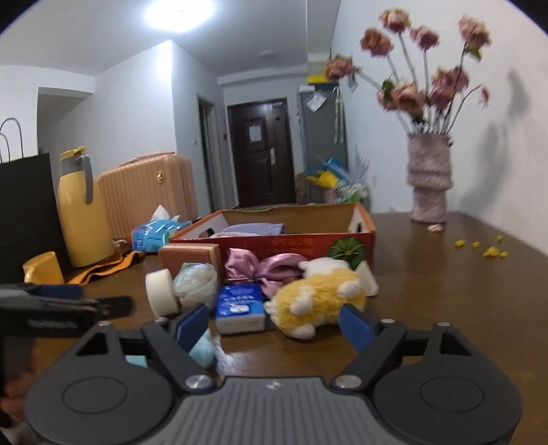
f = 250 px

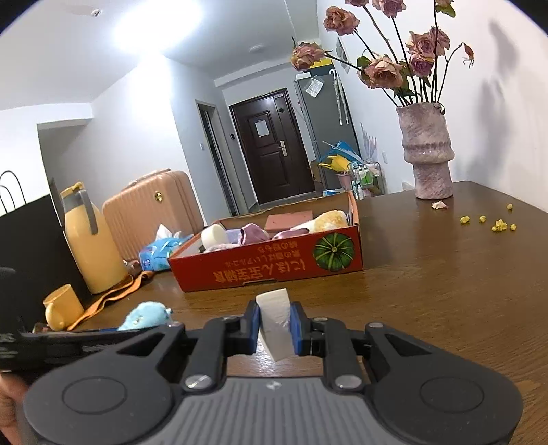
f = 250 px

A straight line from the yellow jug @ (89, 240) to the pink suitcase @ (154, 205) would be 215 mm long.
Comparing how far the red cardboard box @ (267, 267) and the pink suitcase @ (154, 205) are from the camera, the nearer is the red cardboard box.
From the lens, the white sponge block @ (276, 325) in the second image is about 127 mm away.
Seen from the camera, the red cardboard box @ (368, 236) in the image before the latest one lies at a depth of 337 mm.
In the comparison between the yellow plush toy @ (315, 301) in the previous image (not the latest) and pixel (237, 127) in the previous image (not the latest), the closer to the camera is the yellow plush toy @ (315, 301) in the previous image (not the latest).
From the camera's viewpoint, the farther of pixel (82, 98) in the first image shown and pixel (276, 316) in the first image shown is pixel (82, 98) in the first image shown.
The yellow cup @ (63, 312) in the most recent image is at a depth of 424 mm.
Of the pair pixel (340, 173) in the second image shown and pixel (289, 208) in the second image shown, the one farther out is pixel (340, 173) in the second image shown.
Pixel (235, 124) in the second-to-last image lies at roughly 4526 mm from the camera.
